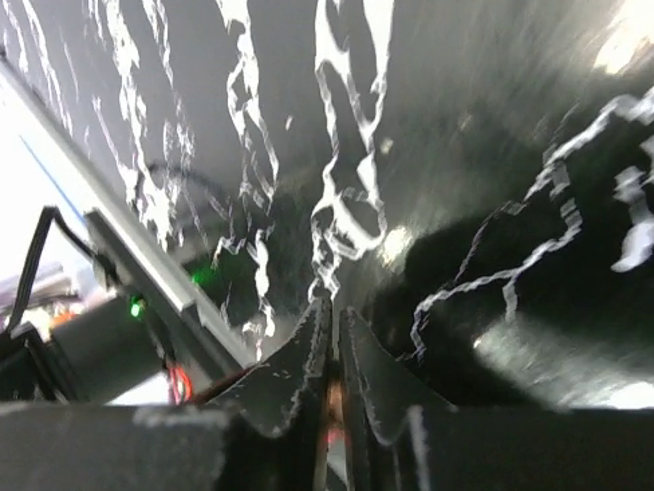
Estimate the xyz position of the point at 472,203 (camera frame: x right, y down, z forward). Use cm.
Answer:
(3.2, -0.9, 11.4)

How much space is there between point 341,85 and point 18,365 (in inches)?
10.44

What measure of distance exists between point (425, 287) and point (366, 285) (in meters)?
0.026

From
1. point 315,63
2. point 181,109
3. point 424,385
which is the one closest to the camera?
point 424,385

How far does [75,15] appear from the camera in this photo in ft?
0.836

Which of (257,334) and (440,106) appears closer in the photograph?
(440,106)

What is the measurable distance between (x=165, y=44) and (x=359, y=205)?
10.6cm

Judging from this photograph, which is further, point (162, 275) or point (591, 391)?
point (162, 275)

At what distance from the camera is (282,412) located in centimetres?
7.6

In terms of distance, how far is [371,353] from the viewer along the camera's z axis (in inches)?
3.99

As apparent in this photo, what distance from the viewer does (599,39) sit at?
8.0 cm

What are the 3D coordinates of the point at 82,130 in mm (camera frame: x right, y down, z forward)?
(-155, -73, 335)

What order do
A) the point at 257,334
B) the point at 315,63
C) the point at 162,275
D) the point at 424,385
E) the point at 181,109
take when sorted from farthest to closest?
the point at 162,275
the point at 257,334
the point at 181,109
the point at 315,63
the point at 424,385

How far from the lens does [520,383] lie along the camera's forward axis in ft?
0.413

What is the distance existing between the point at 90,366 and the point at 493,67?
1.005 ft

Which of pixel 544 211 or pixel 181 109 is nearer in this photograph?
pixel 544 211

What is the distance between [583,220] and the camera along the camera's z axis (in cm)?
9.5

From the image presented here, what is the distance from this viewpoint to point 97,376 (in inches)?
12.80

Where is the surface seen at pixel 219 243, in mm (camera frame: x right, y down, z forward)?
(-49, -1, 238)

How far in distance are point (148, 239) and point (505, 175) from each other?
10.95 inches

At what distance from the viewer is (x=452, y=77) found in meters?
0.104

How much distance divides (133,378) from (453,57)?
1.020 ft

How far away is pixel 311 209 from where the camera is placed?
166 millimetres
